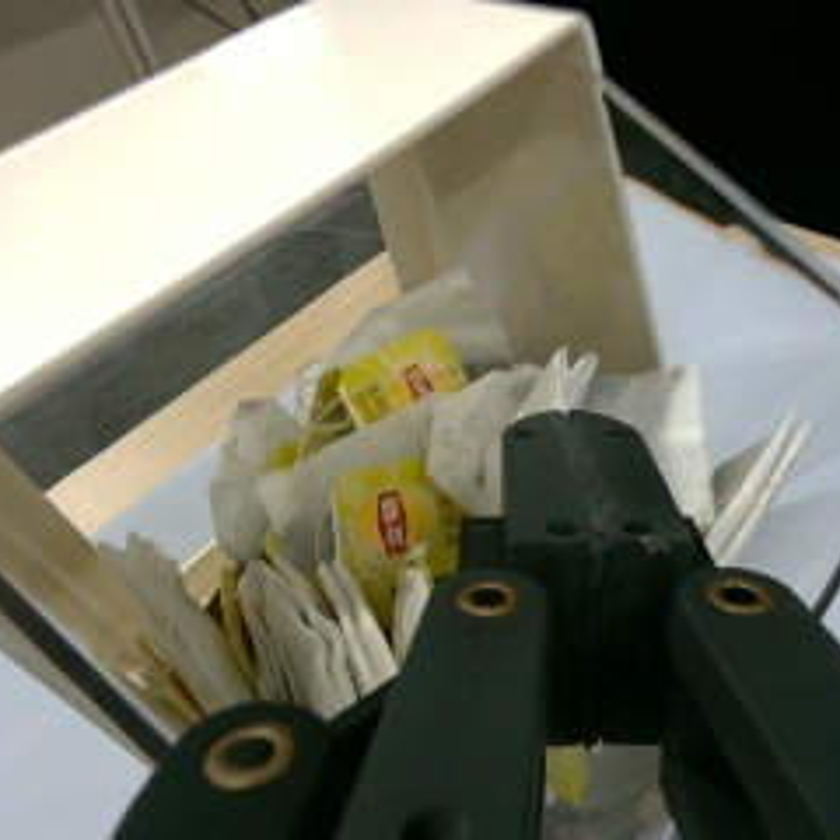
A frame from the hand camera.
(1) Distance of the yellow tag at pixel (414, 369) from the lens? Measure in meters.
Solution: The yellow tag at pixel (414, 369) sits about 0.190 meters away.
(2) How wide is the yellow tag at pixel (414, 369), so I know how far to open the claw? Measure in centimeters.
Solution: That'd be about 1.5 centimeters.
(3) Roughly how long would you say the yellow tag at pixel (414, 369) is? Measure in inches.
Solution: I'd guess 1.2 inches.
